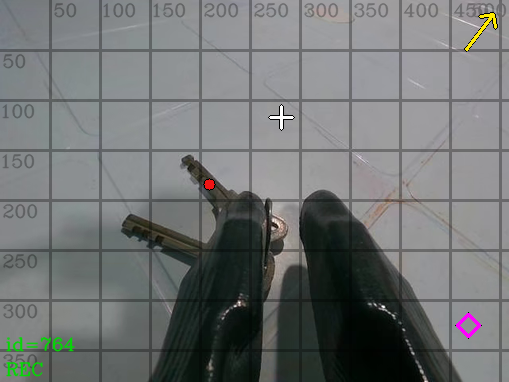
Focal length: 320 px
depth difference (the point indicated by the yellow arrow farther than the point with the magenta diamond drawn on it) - 12 inches
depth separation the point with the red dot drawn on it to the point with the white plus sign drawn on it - 2 inches
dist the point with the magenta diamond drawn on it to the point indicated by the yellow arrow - 19 inches
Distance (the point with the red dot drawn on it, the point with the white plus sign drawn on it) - 3 inches
